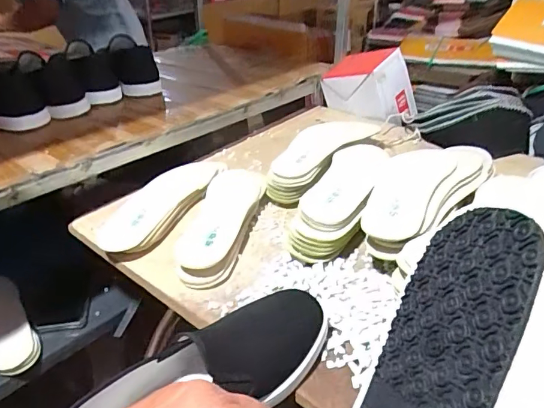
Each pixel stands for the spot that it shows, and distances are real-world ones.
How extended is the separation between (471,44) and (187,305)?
3.819 ft

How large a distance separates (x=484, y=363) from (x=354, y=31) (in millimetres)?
2285

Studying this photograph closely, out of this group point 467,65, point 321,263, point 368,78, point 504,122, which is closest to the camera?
point 321,263

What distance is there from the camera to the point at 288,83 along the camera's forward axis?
0.931m

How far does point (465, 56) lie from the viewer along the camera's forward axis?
129.6 centimetres

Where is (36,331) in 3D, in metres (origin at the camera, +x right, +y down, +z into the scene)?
(-0.385, 0.209, 0.740)

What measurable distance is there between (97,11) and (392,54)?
43.50 inches

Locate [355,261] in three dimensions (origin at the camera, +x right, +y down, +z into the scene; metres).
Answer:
(0.102, 0.071, 0.565)

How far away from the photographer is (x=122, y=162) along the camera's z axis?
0.678 m

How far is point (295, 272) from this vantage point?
0.548m

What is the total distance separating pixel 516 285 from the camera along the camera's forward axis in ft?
0.517

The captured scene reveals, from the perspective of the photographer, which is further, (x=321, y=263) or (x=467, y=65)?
(x=467, y=65)

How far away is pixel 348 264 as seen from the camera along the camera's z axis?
1.819ft

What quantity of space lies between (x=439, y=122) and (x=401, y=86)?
161 mm

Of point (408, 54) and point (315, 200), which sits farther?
point (408, 54)

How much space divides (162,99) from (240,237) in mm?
392

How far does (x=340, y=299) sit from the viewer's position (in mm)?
500

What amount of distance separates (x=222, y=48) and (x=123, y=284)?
0.691 meters

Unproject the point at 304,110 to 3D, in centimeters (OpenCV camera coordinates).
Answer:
(6.9, -20.1, 98.5)

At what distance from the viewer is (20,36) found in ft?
4.610

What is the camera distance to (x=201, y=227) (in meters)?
0.606

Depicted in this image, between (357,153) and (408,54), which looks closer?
(357,153)

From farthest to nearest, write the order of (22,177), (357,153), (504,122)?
1. (504,122)
2. (357,153)
3. (22,177)
